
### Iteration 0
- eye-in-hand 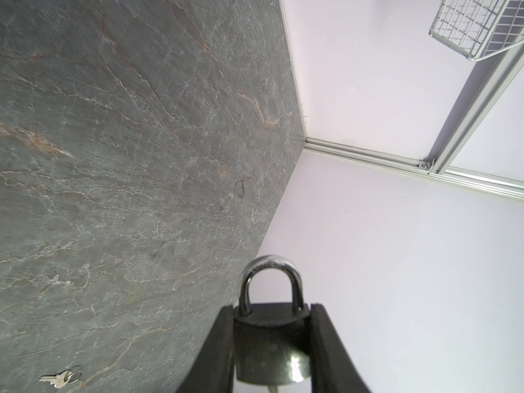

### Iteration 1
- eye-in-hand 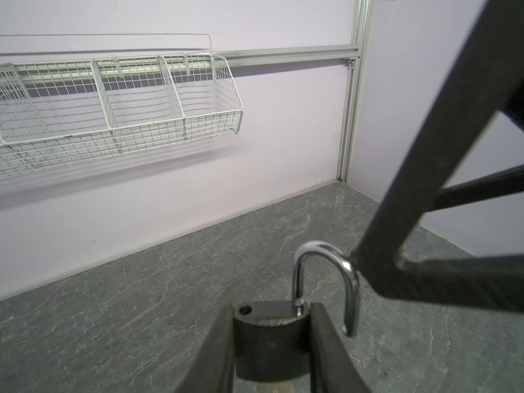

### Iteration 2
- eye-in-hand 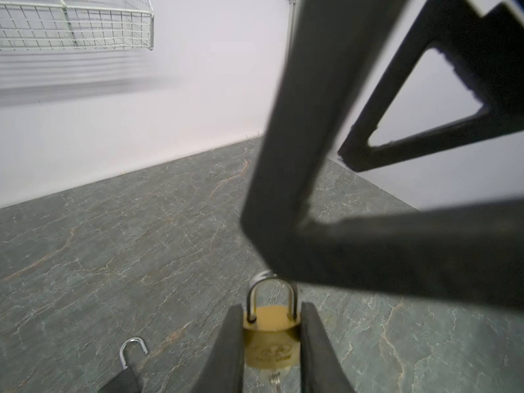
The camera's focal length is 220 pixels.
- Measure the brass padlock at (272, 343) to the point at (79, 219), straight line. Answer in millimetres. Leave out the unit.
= 501
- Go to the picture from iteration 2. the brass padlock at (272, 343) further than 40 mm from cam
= yes
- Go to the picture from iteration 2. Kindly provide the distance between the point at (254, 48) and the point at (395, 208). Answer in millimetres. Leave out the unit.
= 558
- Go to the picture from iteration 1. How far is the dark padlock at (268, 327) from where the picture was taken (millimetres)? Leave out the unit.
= 86
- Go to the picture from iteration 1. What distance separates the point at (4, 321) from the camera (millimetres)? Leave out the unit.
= 432
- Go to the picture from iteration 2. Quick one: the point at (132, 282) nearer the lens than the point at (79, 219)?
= yes
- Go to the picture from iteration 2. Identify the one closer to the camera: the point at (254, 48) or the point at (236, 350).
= point at (236, 350)
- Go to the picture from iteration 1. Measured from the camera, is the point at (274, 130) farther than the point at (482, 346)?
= yes
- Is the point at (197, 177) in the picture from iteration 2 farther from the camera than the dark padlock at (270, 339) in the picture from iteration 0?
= yes
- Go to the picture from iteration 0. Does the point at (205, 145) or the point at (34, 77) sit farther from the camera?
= point at (205, 145)
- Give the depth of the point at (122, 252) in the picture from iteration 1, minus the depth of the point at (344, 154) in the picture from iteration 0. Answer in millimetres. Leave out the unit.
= -161
